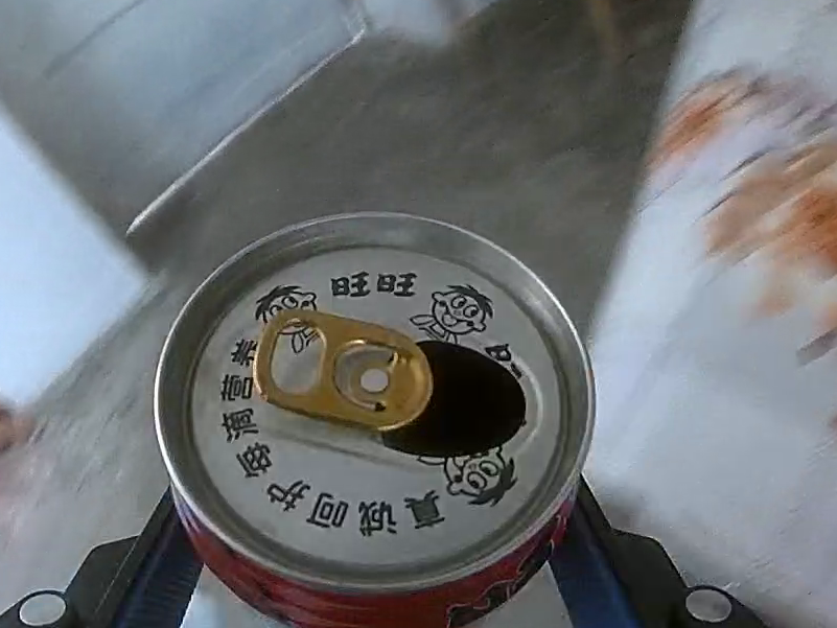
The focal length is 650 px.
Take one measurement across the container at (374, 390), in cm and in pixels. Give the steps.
Physical size ≈ 6.3 cm
Edge pixels: (224, 267), (525, 581)
Apparent size = √((525 - 224)² + (581 - 267)²) = 435 px
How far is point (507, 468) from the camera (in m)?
0.081
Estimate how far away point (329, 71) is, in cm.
150.2
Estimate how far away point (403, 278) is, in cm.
9.8
